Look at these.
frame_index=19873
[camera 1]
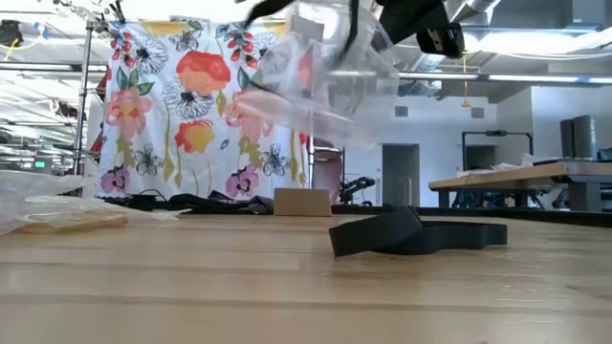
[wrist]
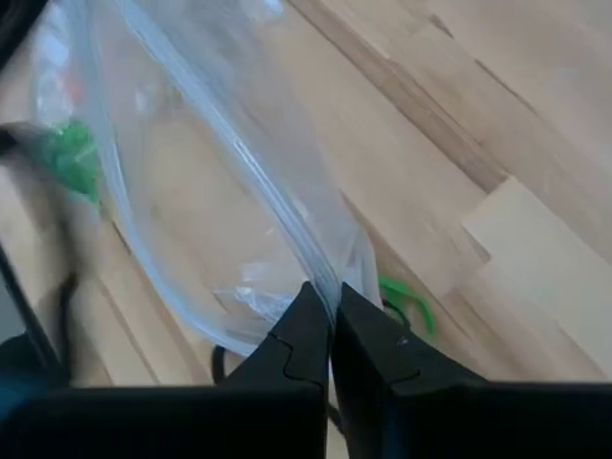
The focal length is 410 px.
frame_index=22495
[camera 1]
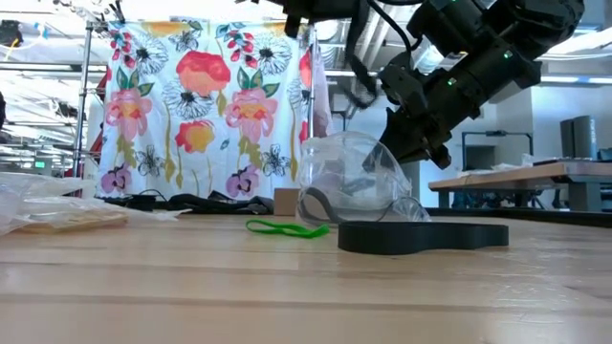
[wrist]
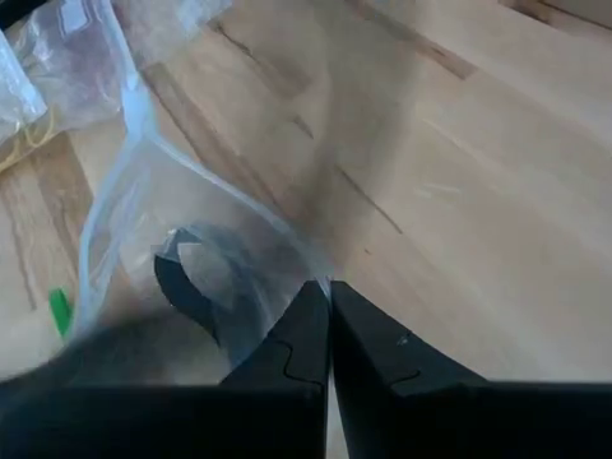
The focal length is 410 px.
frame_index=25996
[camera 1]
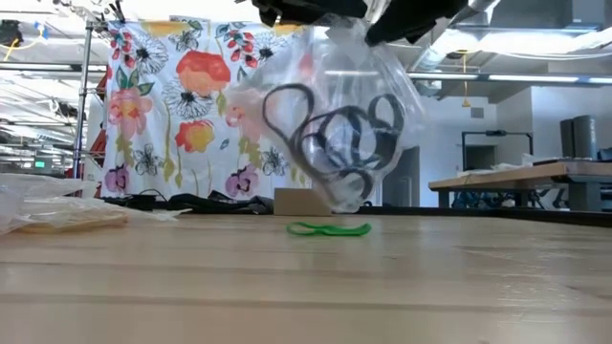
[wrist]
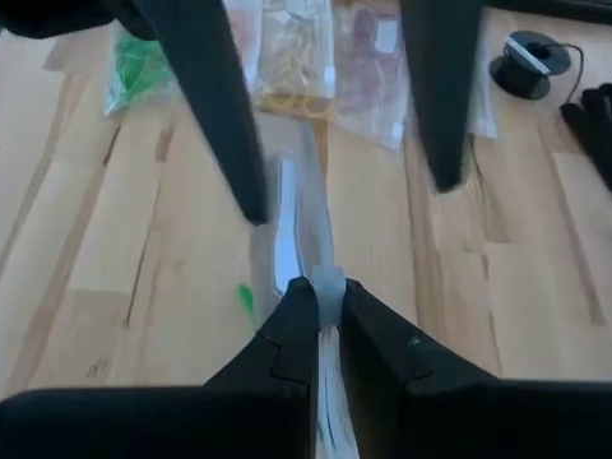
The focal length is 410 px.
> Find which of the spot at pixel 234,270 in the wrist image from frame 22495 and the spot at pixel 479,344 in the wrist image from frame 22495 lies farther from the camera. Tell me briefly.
The spot at pixel 234,270 in the wrist image from frame 22495, by depth.
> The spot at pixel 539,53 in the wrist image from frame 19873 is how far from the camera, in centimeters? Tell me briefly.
It's about 27.2 cm away.
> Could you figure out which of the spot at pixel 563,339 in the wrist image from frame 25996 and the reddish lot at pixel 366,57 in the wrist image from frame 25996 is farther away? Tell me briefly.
The reddish lot at pixel 366,57 in the wrist image from frame 25996, I'd say.
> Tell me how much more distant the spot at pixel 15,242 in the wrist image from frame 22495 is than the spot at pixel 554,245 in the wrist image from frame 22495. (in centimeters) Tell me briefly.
8.6 cm, approximately.
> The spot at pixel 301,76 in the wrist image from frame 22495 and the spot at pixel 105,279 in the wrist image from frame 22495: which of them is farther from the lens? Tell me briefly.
The spot at pixel 301,76 in the wrist image from frame 22495.
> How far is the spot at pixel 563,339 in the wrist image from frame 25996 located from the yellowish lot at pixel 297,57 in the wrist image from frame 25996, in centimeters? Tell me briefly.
Around 32.5 cm.
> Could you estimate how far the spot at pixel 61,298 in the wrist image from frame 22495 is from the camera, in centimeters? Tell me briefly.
About 22.7 cm.
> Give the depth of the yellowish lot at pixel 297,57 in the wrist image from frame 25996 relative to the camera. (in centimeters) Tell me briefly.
38.9 cm.
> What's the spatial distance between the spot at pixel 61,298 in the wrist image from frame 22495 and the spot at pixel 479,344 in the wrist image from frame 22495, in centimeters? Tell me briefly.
Around 21.5 cm.
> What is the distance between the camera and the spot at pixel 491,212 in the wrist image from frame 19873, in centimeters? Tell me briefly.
Close to 27.2 cm.
